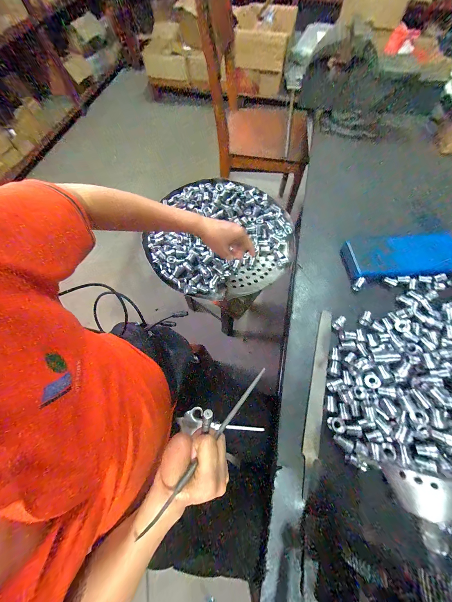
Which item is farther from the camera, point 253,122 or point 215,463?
point 253,122

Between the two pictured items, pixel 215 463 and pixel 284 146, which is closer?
pixel 215 463

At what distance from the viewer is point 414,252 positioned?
591 mm

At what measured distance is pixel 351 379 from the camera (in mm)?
349

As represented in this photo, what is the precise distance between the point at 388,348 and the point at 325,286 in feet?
0.54

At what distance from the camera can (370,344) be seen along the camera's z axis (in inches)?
14.84

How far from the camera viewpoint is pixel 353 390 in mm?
345

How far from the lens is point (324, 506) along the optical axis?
11.46 inches

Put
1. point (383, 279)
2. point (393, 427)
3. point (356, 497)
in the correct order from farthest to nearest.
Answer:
point (383, 279) > point (393, 427) > point (356, 497)

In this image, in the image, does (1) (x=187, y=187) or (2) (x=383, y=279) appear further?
(1) (x=187, y=187)

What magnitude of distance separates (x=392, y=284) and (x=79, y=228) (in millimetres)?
569

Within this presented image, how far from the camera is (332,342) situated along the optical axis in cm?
39.3

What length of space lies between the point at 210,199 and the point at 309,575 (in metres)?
0.71

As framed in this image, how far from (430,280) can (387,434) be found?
1.088 ft

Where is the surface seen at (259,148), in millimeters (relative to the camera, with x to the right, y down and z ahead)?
(131, -596, 804)

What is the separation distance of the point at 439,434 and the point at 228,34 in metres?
0.80

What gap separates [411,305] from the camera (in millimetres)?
411

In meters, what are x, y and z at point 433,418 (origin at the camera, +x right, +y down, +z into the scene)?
(0.300, 0.170, 0.296)

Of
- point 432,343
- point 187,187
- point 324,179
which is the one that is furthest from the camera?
point 324,179

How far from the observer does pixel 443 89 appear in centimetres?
57.4

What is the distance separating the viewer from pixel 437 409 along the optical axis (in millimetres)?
299

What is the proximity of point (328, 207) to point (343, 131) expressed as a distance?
269 millimetres

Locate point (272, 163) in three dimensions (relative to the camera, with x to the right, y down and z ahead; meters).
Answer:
(0.192, -0.565, 0.843)
